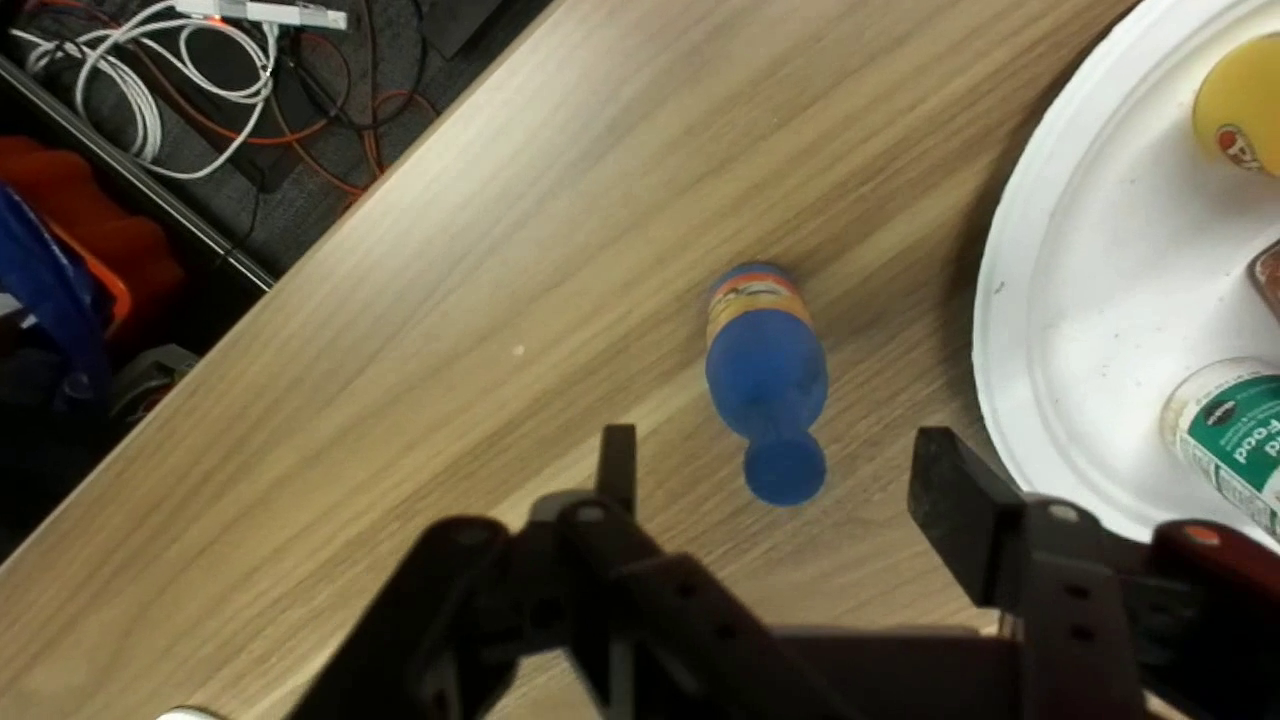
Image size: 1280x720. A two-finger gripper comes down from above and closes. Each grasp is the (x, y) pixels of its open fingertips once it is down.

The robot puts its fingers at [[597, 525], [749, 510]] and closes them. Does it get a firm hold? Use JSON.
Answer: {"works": false, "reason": "misses"}

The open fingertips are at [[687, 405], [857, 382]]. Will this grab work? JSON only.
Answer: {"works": true}

